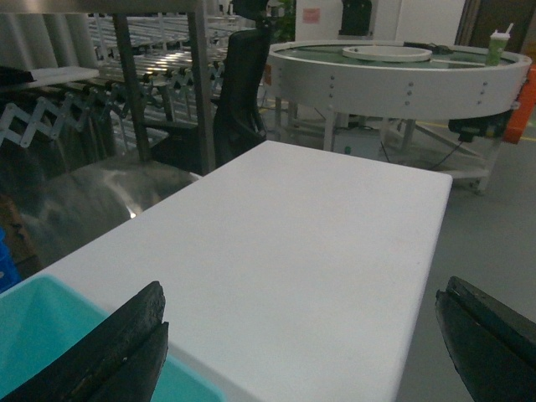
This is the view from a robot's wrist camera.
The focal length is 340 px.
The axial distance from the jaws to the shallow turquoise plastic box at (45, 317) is 15.6 cm.
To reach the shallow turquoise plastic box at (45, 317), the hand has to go left.
